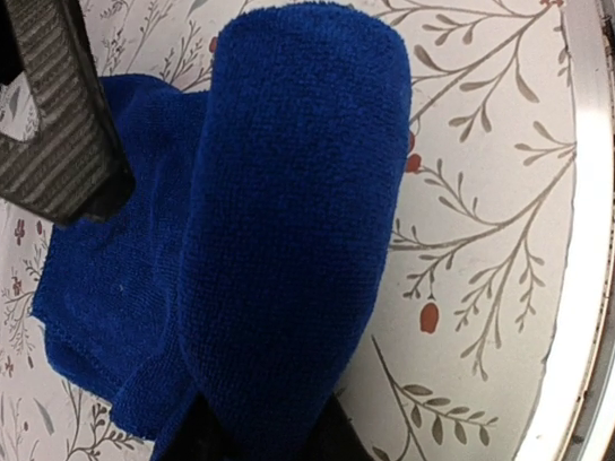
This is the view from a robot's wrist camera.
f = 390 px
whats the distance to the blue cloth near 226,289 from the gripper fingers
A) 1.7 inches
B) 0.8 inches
A) 1.7 inches
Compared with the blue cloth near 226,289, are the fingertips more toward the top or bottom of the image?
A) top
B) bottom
B) bottom
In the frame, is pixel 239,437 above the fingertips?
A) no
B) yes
A) no
